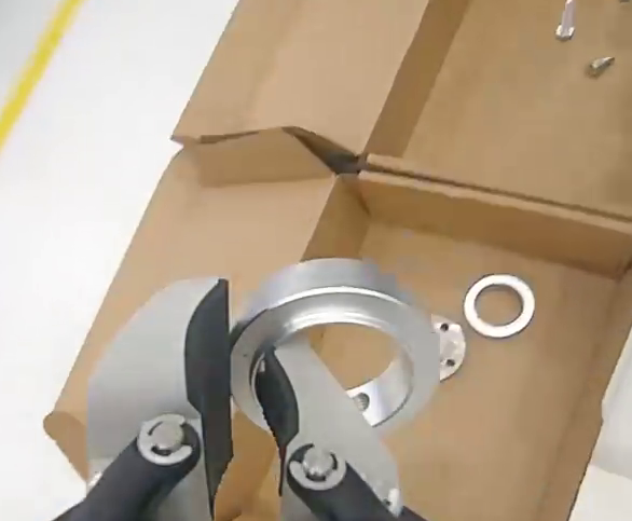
Question: Need depth of the screws seen at (566, 19) from the camera. (Unit: inches) No need to be exact.
Answer: 20 inches

Question: Figure out whether the box seen at (519, 447) or the surface at (342, 290) is nearer the camera.
Answer: the surface at (342, 290)

Question: Note to self: check how much farther the surface at (607, 44) is from the camera than the surface at (604, 462). (Unit: inches) No need to be exact.
Answer: 5 inches

Question: Quick one: the surface at (407, 125) or the surface at (35, 209), which is farther out from the camera?
Answer: the surface at (35, 209)

